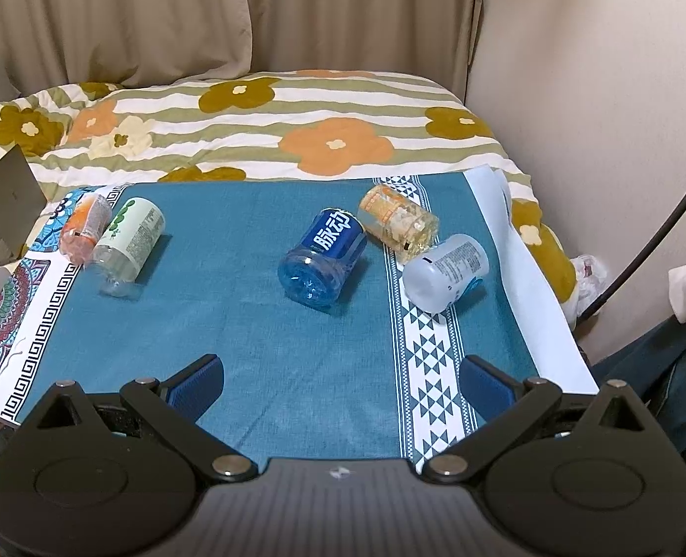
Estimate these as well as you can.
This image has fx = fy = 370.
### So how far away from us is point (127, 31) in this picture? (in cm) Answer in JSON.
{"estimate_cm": 111.1}

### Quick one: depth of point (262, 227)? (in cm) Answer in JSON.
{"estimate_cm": 45.1}

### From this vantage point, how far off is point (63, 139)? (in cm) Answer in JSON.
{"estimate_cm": 100.6}

